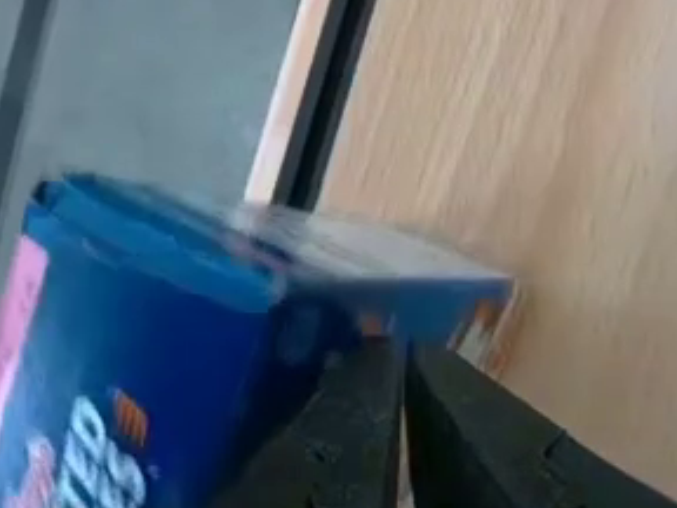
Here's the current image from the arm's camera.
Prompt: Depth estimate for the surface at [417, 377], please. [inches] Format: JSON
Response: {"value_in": 3.6}

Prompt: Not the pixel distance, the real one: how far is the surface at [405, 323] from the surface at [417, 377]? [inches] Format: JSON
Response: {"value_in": 1.2}

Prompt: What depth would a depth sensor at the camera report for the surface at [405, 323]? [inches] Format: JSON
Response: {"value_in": 4.8}

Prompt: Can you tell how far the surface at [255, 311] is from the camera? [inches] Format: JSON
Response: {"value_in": 3.4}

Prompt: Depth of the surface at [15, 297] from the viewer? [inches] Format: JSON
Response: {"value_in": 3.9}

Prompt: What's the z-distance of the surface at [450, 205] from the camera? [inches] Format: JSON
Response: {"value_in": 7.9}

